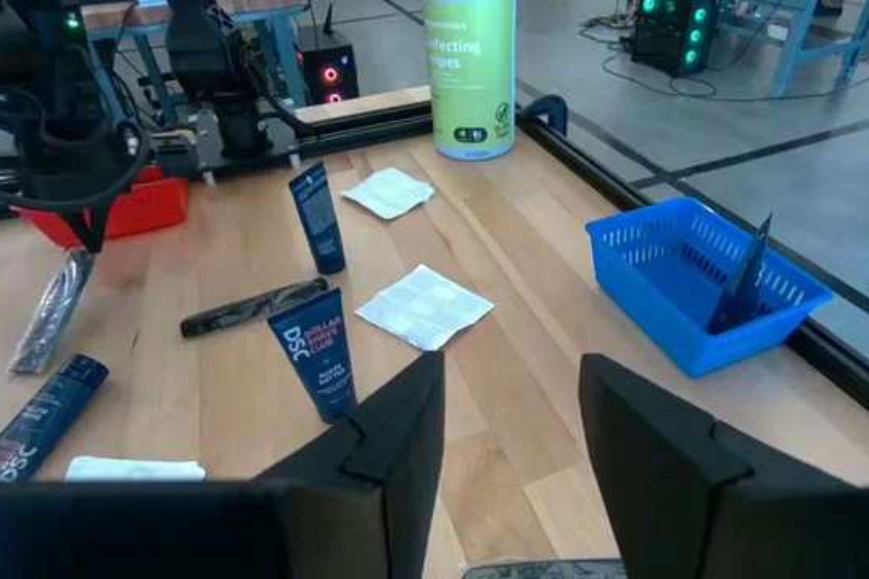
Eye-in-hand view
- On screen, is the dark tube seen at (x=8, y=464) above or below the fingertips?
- below
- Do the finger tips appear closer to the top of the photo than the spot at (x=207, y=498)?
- yes
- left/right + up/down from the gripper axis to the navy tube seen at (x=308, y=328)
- left by 108 mm / down by 79 mm
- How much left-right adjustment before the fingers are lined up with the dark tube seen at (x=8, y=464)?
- left by 304 mm
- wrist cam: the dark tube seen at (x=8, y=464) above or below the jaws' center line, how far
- down by 166 mm
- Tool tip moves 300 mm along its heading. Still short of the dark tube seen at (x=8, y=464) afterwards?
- no
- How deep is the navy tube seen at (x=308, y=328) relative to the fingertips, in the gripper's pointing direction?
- 192 mm
